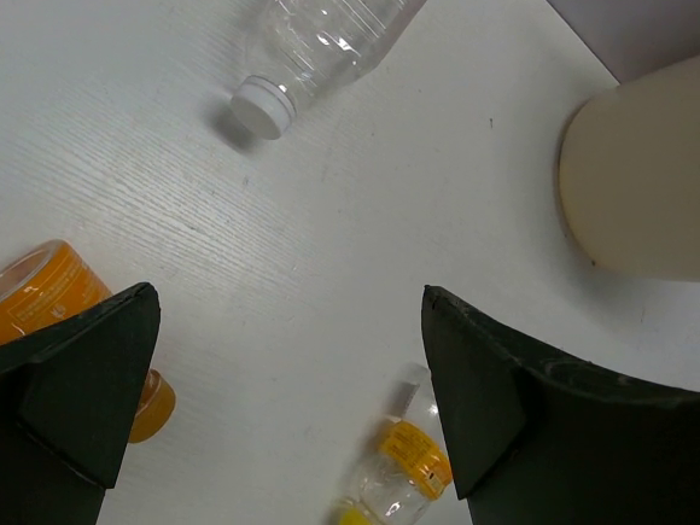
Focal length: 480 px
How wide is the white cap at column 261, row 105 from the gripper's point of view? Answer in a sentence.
Side to side, the width of the white cap at column 261, row 105 is about 4 centimeters.

